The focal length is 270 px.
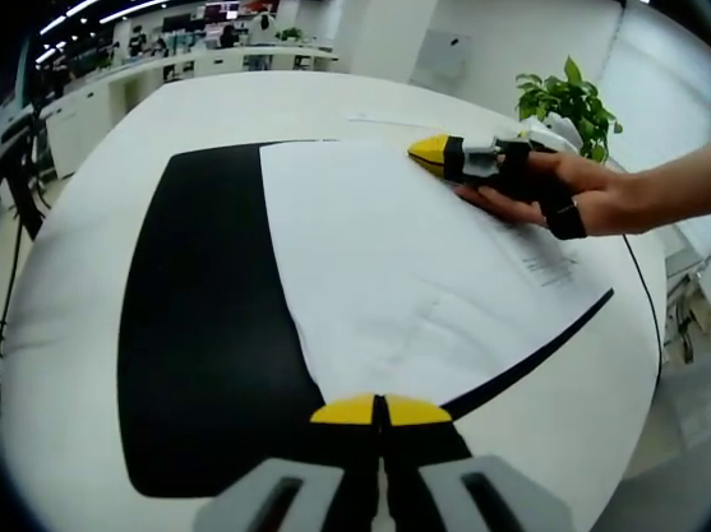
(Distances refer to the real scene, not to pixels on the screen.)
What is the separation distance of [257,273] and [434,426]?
0.131m

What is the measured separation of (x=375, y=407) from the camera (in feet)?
0.320

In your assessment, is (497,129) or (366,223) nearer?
(366,223)

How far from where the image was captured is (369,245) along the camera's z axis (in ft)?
0.624

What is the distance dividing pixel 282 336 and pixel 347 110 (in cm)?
44.6

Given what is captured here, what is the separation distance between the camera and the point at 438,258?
0.631 feet

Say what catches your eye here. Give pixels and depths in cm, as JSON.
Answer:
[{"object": "turned page", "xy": [386, 253], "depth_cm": 18.8}]

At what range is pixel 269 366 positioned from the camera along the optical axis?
0.406 ft

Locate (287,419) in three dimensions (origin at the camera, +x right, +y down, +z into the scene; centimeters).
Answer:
(-3.3, 7.1, 10.8)

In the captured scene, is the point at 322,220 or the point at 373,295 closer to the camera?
the point at 373,295

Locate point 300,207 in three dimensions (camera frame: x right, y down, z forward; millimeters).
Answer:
(-44, -47, 209)

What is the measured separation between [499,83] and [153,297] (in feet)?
10.286

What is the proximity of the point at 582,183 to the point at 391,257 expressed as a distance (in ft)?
0.623

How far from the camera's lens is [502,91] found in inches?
79.93

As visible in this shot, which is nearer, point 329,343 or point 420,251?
point 329,343

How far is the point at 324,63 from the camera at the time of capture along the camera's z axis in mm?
2520

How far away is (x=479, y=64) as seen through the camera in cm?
211.1

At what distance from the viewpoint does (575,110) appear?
513 millimetres
